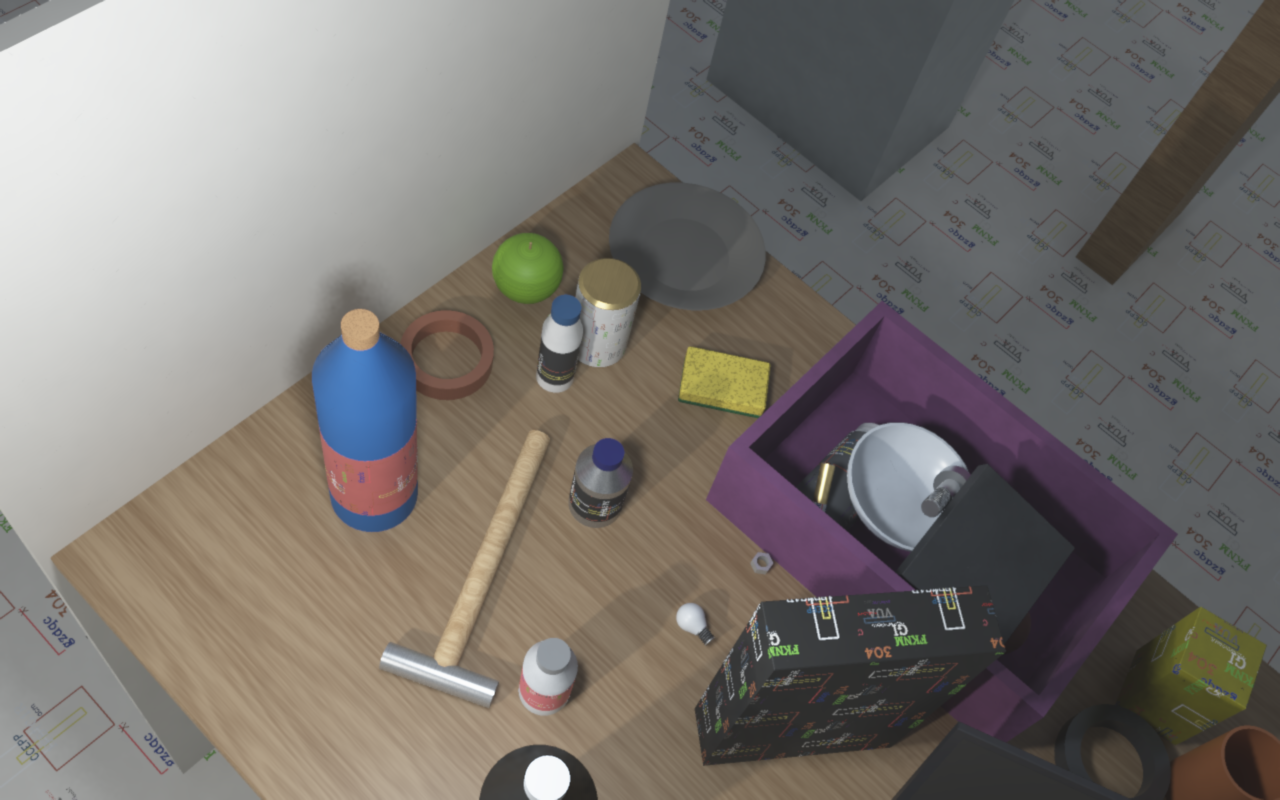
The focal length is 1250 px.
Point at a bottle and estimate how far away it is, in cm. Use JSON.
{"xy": [547, 676], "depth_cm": 111.4}
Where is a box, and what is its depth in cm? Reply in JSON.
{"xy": [989, 548], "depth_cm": 121.7}
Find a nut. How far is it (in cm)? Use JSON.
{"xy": [764, 558], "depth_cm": 129.7}
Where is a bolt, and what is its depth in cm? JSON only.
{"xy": [944, 489], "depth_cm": 124.5}
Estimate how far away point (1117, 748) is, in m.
1.25
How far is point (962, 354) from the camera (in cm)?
249.3
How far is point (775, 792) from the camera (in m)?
1.18
